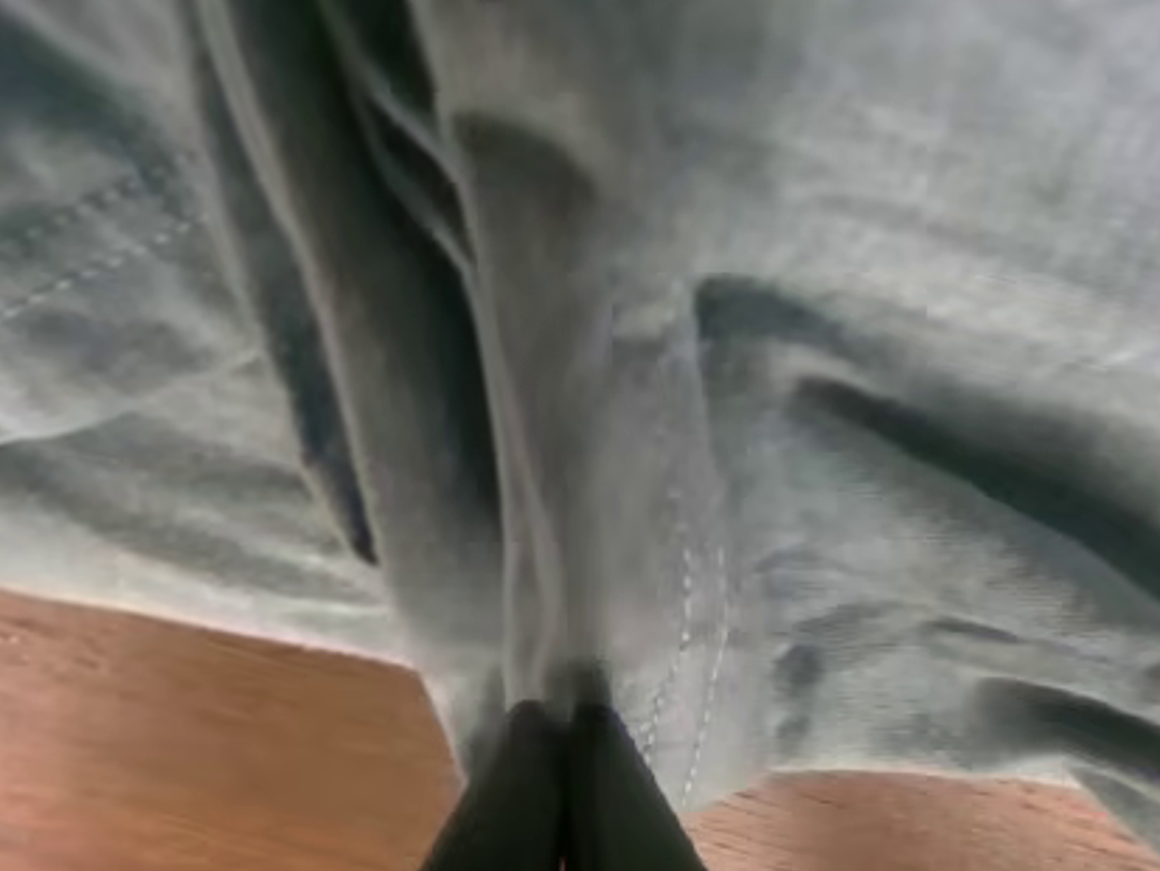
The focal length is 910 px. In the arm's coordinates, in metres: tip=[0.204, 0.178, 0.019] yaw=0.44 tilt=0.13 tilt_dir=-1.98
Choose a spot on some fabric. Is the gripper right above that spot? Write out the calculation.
Fabric: at (751, 307)
Where the gripper would land: (570, 649)
Error right in the picture ≈ 0.017 m
Error up in the picture ≈ 0.042 m
Picture right, in the arm's axes = (cos(yaw), sin(yaw)) = (cos(0.44), sin(0.44)) = (0.905, 0.426)
Picture up, in the arm's axes = (-sin(yaw), cos(yaw)) = (-0.426, 0.905)
Move = error right × picture right + error up × picture up = 0.017 × (0.905, 0.426) + 0.042 × (-0.426, 0.905) = (-0.003, 0.045) m
New position = tip + move = (0.204, 0.178) + (-0.003, 0.045) = (0.201, 0.223) m
Length of the move = √((-0.003)² + 0.045²) = 0.045 m
Lined up (within 0.02 m)? 0.045 ≥ 0.02, so no
